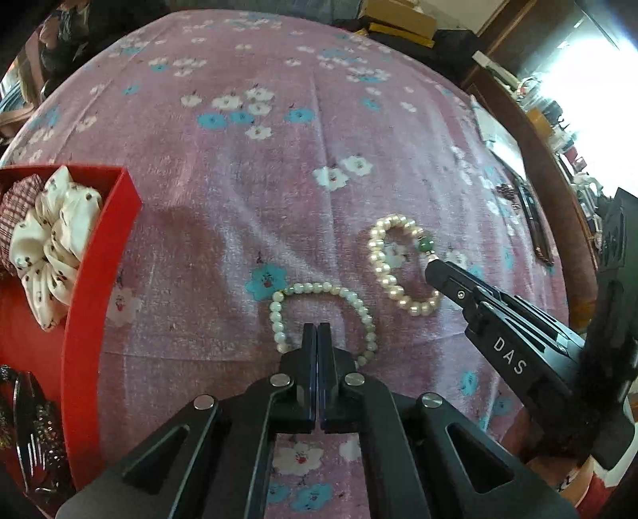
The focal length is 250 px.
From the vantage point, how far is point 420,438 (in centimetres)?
6.0

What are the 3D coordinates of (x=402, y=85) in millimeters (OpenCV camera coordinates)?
(135, -290, 297)

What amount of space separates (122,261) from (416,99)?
0.408m

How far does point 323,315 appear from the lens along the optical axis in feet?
0.461

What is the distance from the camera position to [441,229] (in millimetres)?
200

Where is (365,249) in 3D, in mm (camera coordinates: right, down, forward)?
(32, -12, 165)

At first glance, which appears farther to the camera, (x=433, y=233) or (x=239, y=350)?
(x=433, y=233)

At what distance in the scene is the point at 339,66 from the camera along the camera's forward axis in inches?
10.28

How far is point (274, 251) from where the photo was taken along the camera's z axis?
144mm

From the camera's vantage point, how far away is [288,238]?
150 millimetres

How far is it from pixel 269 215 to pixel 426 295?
125mm

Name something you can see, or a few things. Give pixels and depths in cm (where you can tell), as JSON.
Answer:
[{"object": "pale green-white bead bracelet", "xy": [319, 288]}, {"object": "green bead", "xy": [426, 245], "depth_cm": 18.2}, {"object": "red box", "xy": [99, 260]}, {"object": "cream scrunchie", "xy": [52, 248]}]

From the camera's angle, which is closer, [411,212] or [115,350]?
[115,350]

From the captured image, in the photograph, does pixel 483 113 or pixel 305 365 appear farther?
pixel 483 113

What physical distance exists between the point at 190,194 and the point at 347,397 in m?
0.144

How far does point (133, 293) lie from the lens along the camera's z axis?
10.9 cm

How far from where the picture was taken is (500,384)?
0.543 ft

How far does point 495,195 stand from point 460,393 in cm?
26.9
